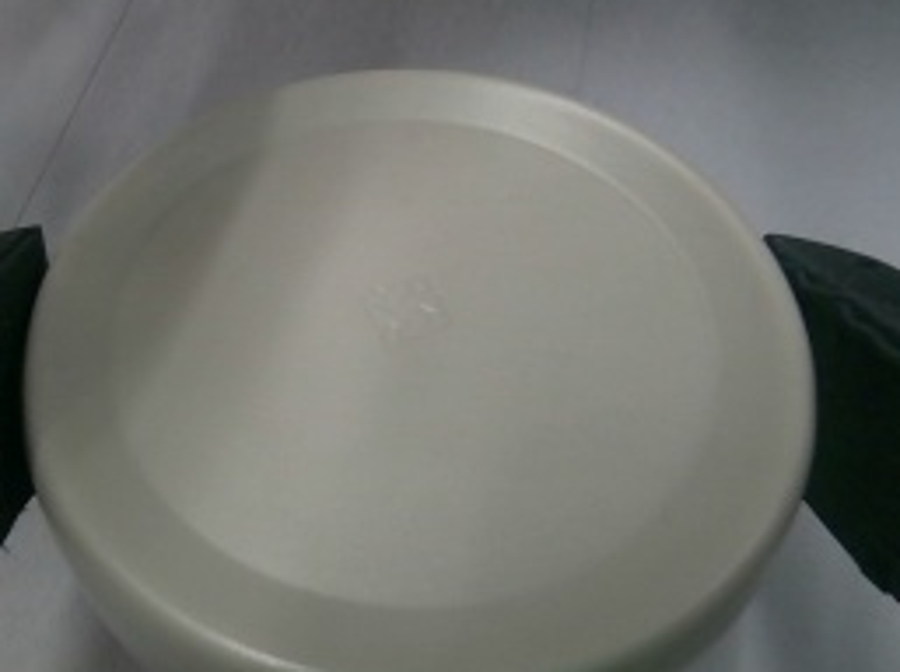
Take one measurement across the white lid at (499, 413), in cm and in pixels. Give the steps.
True size ≈ 7.5 cm
Edge pixels: (29, 413), (810, 413)
Size in pixels = 810 - 29 = 781 px
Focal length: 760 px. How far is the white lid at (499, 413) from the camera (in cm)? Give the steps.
Depth = focal length × true size / size in pixels = 760 × 7.5 / 781 = 7.3 cm
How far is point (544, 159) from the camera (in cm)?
8.9
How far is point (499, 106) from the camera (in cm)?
9.3
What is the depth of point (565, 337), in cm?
7.7
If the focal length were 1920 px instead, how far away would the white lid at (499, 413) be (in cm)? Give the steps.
Depth = focal length × true size / size in pixels = 1920 × 7.5 / 781 = 18.4 cm
